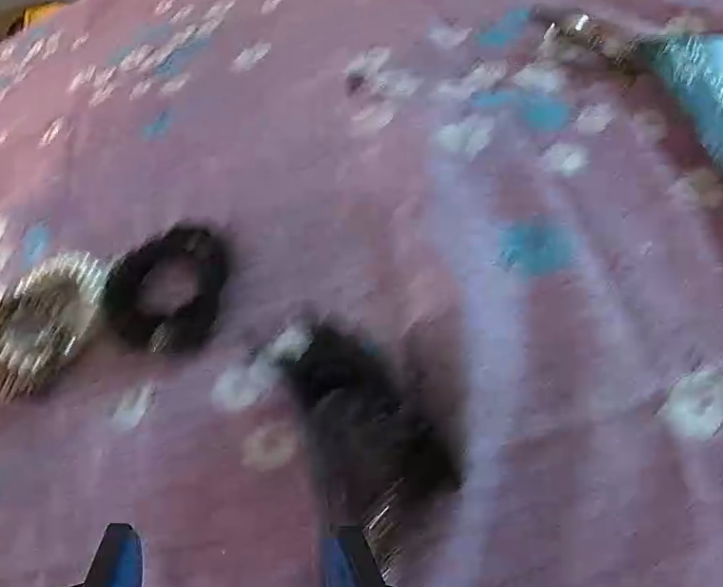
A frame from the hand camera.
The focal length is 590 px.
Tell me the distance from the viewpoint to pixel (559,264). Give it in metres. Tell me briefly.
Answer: Pixel (559,264) lies at roughly 0.216 m from the camera.
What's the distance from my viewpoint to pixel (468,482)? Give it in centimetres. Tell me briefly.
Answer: From where the picture was taken, pixel (468,482) is about 17.8 cm away.
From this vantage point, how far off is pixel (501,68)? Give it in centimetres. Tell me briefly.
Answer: Measured from the camera, pixel (501,68) is 28.5 cm away.
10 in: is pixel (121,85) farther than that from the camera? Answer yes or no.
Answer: Yes
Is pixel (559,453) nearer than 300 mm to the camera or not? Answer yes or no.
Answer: Yes
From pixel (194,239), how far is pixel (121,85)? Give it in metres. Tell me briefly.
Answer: Pixel (121,85) lies at a distance from pixel (194,239) of about 0.213 m.
